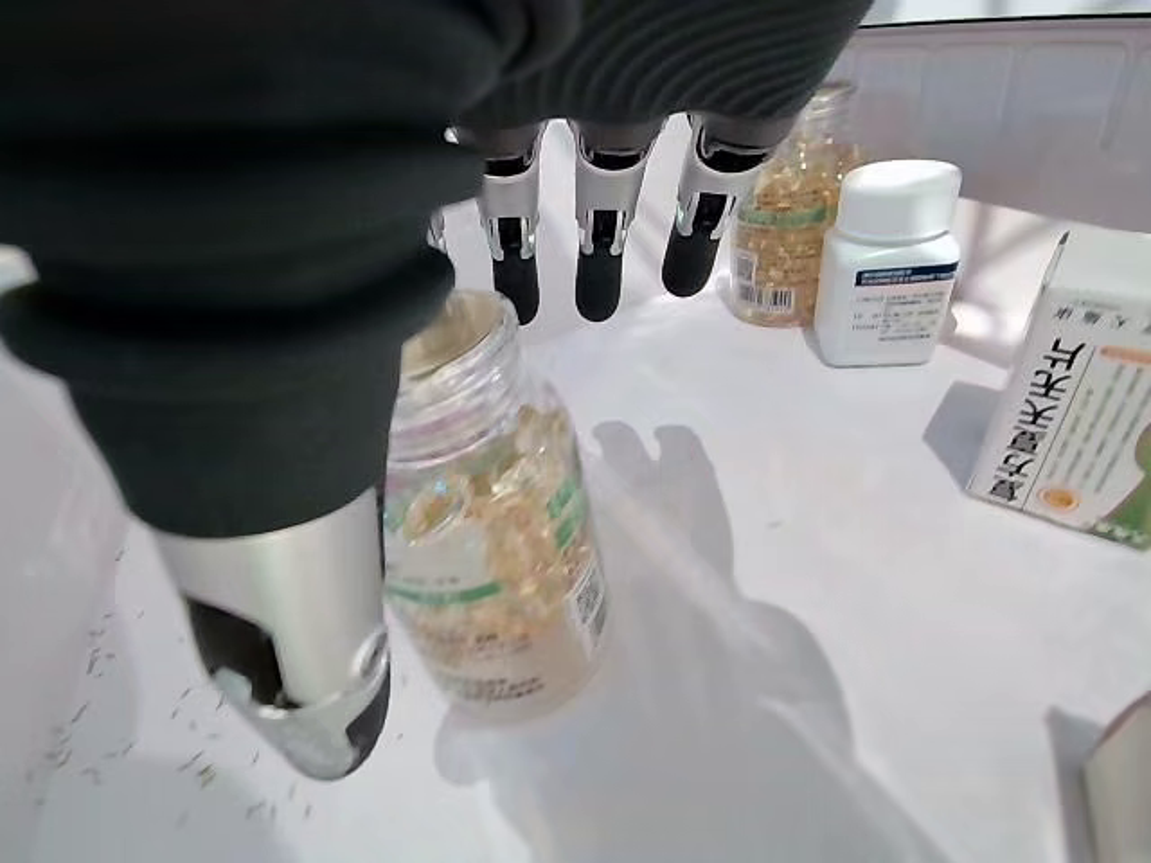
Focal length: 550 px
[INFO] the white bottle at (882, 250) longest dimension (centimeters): 7
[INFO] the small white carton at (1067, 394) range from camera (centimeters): 13
